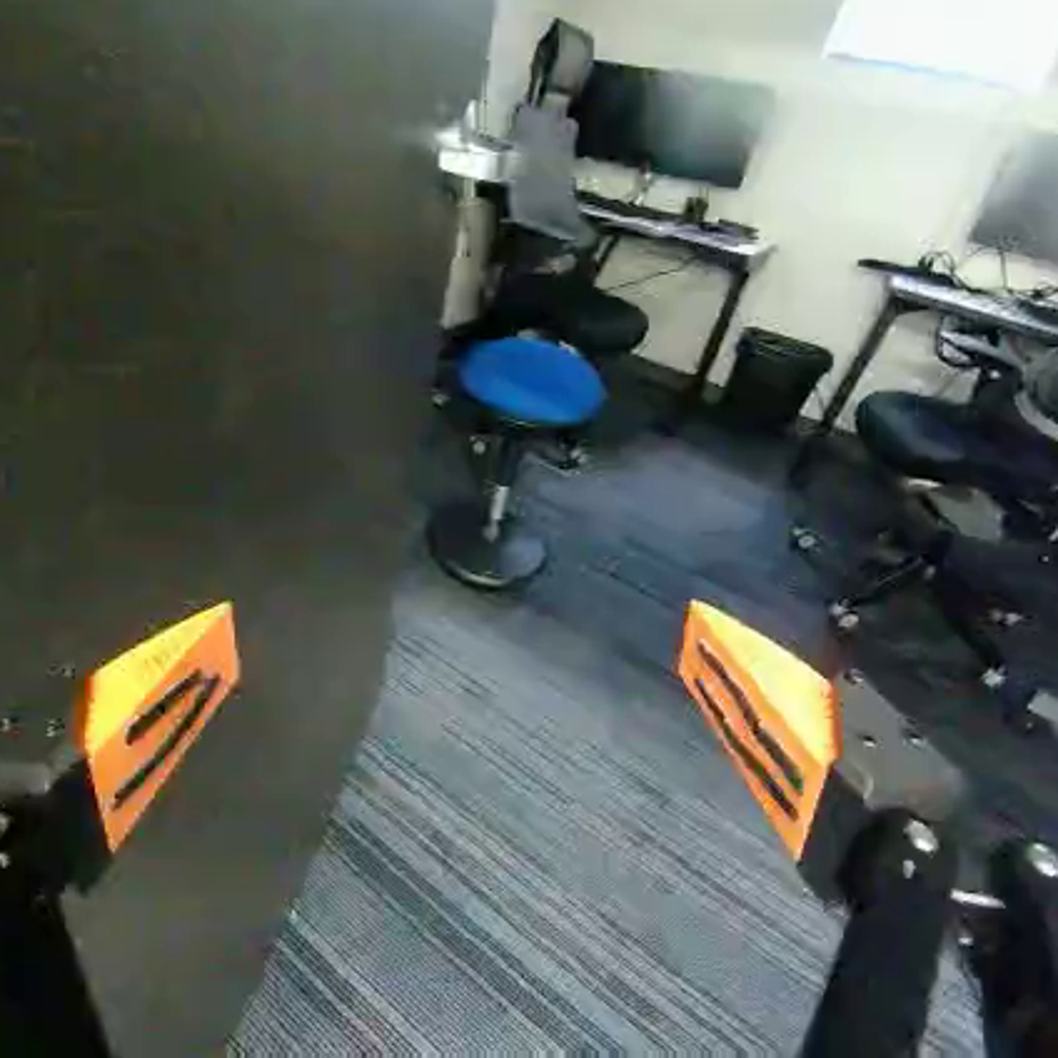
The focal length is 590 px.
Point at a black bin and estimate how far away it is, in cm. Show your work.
Pixel: (774, 375)
Endpoints: (729, 374), (807, 398)
Size in pixels = √((807 - 729)² + (398 - 374)²) = 82 px
Actual size ≈ 33.1 cm
Depth = focal length · actual size / size in pixels = 590 · 33.1 / 82 = 238.2 cm
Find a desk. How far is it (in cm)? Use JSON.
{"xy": [687, 235], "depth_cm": 222.3}
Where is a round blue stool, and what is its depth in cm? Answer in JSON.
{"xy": [530, 385], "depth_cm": 124.8}
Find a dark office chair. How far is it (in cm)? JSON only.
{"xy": [974, 440], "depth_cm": 144.0}
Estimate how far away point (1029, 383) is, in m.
1.532
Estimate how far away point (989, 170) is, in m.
2.031
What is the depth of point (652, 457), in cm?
224.4
